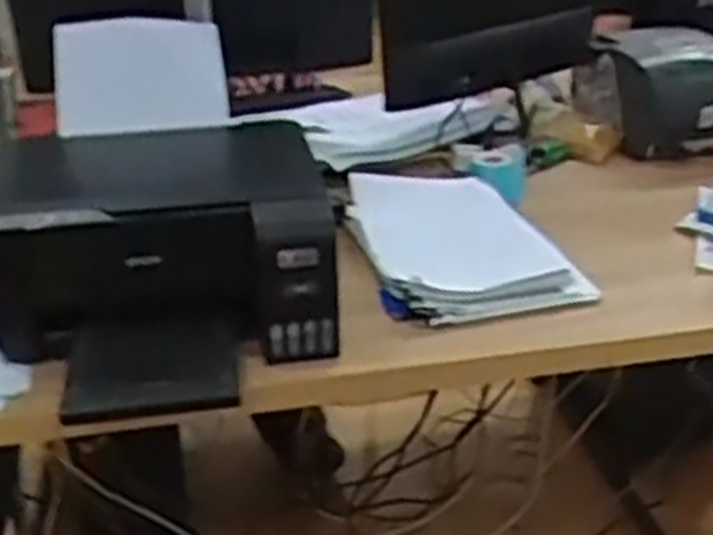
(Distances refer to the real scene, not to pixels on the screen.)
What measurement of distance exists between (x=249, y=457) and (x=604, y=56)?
97.4 cm

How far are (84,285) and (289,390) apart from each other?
246 mm

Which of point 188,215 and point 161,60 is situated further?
point 161,60

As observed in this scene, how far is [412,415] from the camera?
2.213 meters

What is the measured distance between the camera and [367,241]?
1.399 metres

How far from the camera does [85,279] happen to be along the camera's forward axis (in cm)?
108.1

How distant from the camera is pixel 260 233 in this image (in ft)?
3.490

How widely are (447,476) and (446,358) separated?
725 mm

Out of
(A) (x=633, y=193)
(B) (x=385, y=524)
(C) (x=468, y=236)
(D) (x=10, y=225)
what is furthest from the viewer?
(B) (x=385, y=524)

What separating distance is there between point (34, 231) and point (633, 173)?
98.4 centimetres

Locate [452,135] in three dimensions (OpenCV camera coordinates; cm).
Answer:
(15.7, -21.6, 166.0)

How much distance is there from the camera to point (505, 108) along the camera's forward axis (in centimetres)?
170.7

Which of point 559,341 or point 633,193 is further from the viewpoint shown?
point 633,193

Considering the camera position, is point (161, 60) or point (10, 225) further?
point (161, 60)

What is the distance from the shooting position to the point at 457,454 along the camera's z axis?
175.1cm

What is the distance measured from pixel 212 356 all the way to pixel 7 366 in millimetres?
216

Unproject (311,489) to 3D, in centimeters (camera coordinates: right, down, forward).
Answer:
(-8.5, 42.0, 192.5)

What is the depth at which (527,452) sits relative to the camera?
86.19 inches

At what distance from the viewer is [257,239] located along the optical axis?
105.0 cm

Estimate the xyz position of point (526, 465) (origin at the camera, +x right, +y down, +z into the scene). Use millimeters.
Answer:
(373, 435, 2228)

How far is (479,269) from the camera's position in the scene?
1.323m

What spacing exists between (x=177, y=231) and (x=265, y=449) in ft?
3.182

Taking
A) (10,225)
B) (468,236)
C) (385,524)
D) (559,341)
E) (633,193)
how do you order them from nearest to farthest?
1. (10,225)
2. (559,341)
3. (468,236)
4. (633,193)
5. (385,524)
